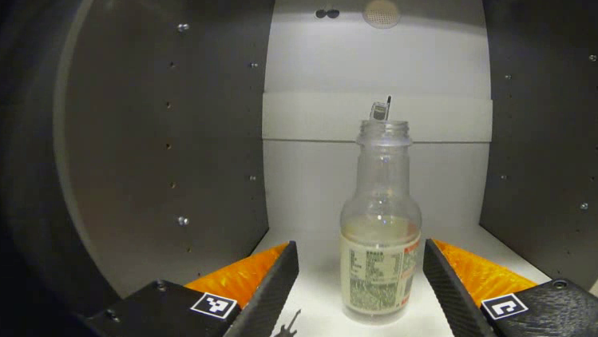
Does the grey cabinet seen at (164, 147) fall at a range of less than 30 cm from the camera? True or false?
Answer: True
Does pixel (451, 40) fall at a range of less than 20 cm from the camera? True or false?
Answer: False
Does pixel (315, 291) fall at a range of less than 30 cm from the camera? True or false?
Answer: True
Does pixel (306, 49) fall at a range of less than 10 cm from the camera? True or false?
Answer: False
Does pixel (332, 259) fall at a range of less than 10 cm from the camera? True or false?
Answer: False
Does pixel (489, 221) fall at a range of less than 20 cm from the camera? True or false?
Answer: False
